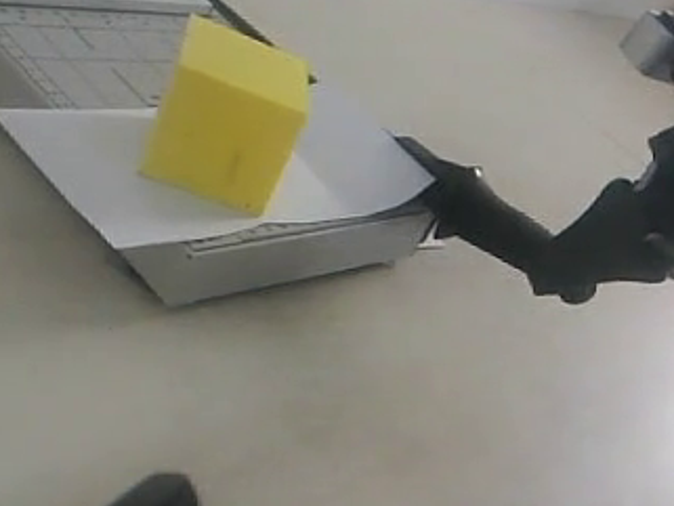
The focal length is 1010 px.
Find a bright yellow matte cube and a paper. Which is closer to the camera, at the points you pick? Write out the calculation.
Bright yellow matte cube: pixel (234, 112), depth ≈ 45.9 cm
Paper: pixel (345, 173), depth ≈ 56.2 cm
Comparison: 45.9 < 56.2
Answer: bright yellow matte cube
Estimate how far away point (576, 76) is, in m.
1.036
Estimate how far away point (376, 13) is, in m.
0.906
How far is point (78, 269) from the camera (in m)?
0.461
